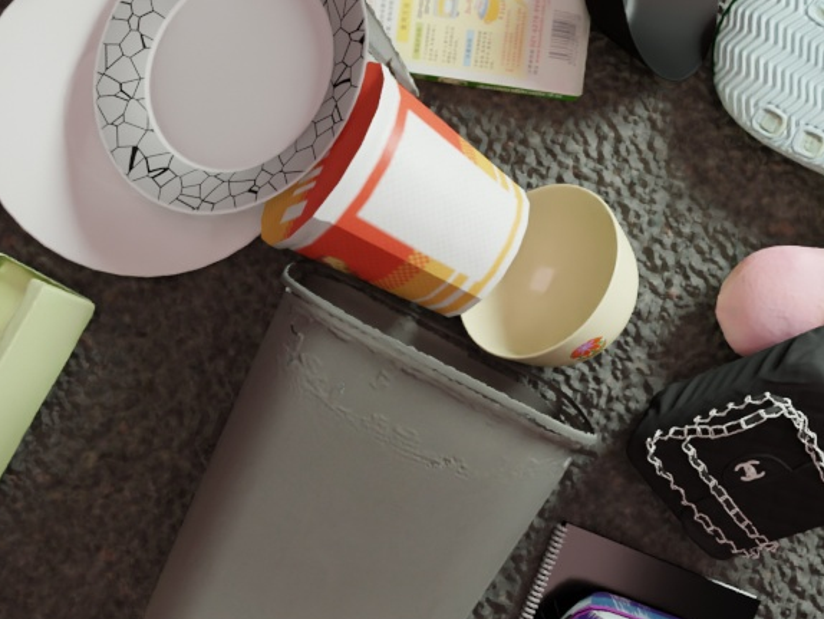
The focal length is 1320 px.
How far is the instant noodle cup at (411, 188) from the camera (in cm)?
80.1
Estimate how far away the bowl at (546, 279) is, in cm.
83.9
